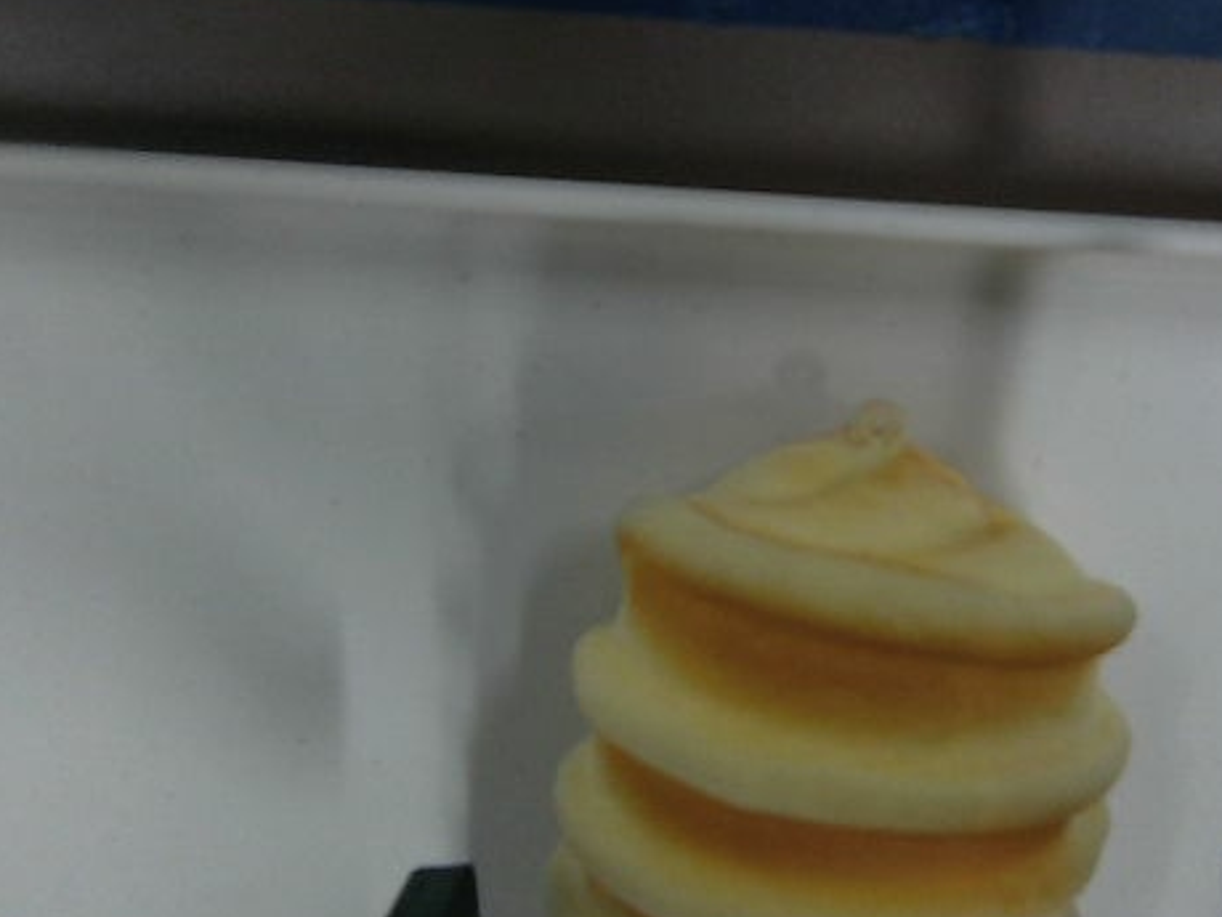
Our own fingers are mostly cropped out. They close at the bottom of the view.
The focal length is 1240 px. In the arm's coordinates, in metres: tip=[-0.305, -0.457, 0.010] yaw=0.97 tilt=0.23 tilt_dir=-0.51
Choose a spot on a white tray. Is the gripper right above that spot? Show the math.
White tray: pixel (274, 447)
Spot straight below the gripper: (845, 886)
Gap right in the image: about -0.069 m
Gap up in the image: about 0.058 m
Image right, in the arm's axes = (cos(yaw), sin(yaw)) = (cos(0.97), sin(0.97)) = (0.565, 0.825)
Image up, in the arm's axes = (-sin(yaw), cos(yaw)) = (-0.825, 0.565)
Move = gap right * image right + gap up * image up = -0.069 * (0.565, 0.825) + 0.058 * (-0.825, 0.565) = (-0.087, -0.024) m
Goal = tip + move = (-0.305, -0.457) + (-0.087, -0.024) = (-0.392, -0.481) m
Distance to move = sqrt((-0.087)^2 + (-0.024)^2) = 0.090 m
Lined up (within 0.02 m)? 0.090 >= 0.02, so no
